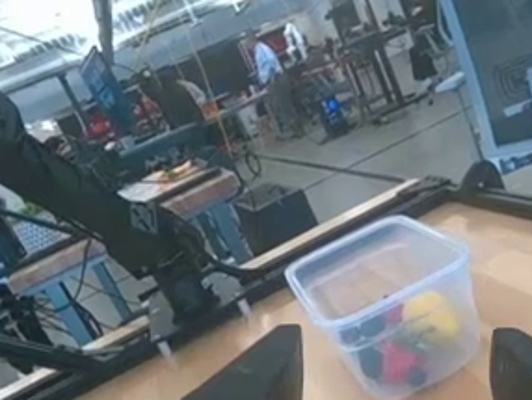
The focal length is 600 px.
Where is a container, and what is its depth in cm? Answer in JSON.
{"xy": [391, 335], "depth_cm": 42.5}
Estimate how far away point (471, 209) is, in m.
0.787
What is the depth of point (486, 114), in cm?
228.2
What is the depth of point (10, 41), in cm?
434.7
